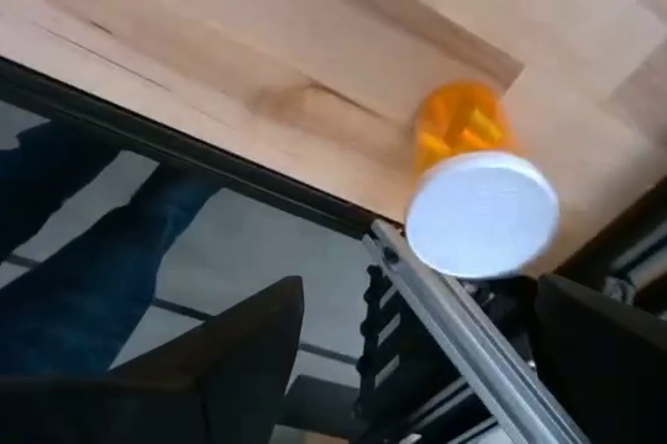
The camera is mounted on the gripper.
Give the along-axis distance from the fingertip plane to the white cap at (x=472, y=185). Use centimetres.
1.0 centimetres
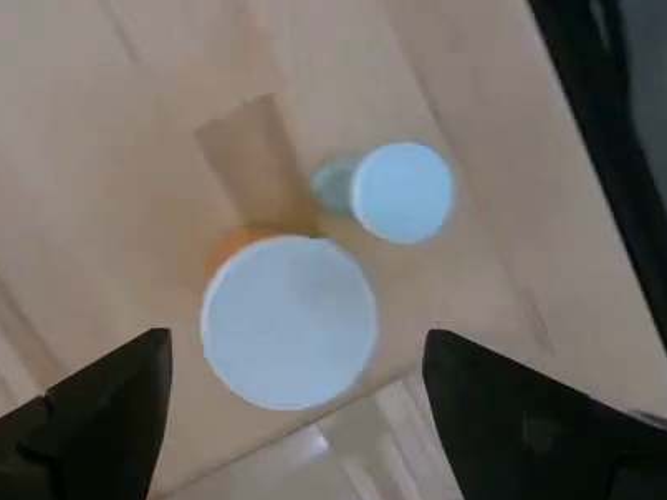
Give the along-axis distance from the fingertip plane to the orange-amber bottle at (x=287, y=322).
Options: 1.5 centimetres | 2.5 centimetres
2.5 centimetres
